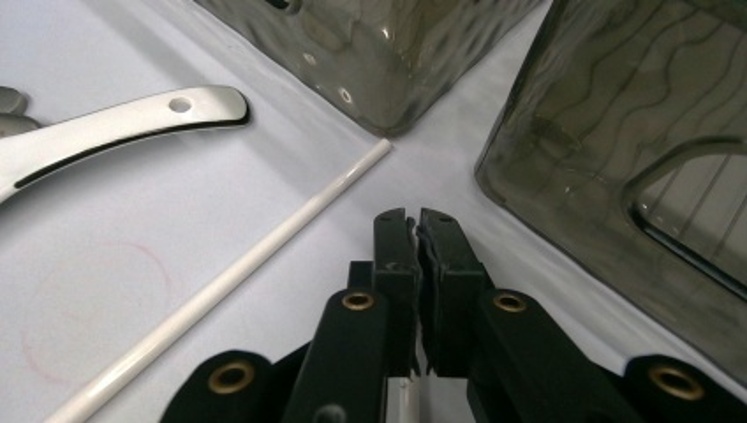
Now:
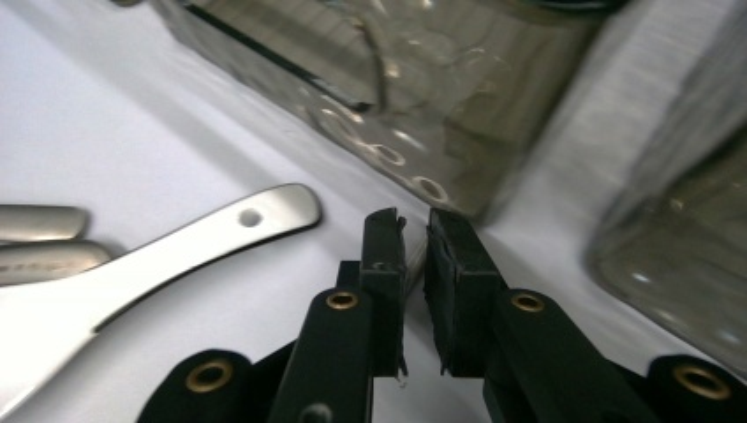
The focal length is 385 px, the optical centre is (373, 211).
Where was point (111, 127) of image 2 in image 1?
[60, 25]
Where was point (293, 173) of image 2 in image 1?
[229, 80]
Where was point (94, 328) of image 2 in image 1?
[16, 183]
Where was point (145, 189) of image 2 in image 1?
[87, 82]
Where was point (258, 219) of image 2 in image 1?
[187, 107]
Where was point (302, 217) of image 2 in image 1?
[230, 113]
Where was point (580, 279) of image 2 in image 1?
[470, 188]
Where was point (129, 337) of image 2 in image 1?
[52, 205]
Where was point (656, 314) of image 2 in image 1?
[525, 215]
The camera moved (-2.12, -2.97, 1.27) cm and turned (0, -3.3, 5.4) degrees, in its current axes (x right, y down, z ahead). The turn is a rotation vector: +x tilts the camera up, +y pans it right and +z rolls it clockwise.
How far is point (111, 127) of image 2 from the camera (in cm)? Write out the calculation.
Same point in image 1: (60, 25)
Lens distortion: small
Without the rotation = (60, 25) rotated by (0, 3.3, -5.4) degrees = (80, 61)
Disparity in y = 61 - 127 = -66 px
Pixels from centre = 61 - 211 = -150 px
Depth = (focal length × move down - pixels from centre × move ahead) / disparity = (385 × (-2.97) - (-150) × 1.27) / (-66) = (-1143.45 - (-190.5)) / (-66) = -952.95 / (-66) = 14.4 cm
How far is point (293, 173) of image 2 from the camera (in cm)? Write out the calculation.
Same point in image 1: (229, 80)
Lens distortion: small
Without the rotation = (229, 80) rotated by (0, 3.3, -5.4) degrees = (242, 95)
Disparity in y = 95 - 173 = -78 px
Pixels from centre = 95 - 211 = -116 px
Depth = (focal length × move down - pixels from centre × move ahead) / disparity = (385 × (-2.97) - (-116) × 1.27) / (-78) = (-1143.45 - (-147.32)) / (-78) = -996.13 / (-78) = 12.8 cm
